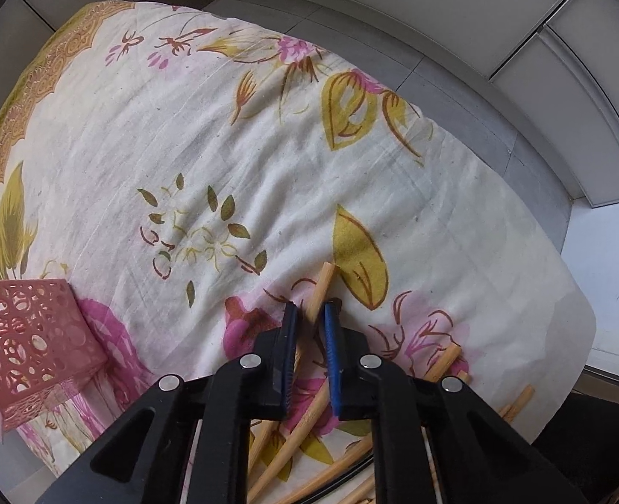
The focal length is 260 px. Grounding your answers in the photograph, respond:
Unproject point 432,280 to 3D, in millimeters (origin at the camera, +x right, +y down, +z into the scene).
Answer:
(64, 15, 126)

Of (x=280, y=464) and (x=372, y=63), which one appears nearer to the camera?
(x=280, y=464)

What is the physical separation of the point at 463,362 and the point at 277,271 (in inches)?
4.67

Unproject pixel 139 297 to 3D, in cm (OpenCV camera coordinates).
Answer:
(-9.9, 2.7, 12.9)

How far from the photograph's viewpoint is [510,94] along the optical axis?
0.35 meters

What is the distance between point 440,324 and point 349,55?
0.58 m

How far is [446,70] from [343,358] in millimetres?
682

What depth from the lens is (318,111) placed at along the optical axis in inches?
5.08

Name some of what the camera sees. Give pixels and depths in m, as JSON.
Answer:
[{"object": "floral cloth-covered table", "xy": [227, 147], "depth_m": 0.130}]

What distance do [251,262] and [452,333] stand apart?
0.11m

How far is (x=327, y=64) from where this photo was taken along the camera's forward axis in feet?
0.43

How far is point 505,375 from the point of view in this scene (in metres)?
0.12

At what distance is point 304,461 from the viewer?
0.12m

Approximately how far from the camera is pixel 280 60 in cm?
13.1

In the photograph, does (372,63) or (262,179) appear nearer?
(262,179)

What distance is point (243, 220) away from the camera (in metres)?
0.13

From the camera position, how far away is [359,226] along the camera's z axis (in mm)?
127
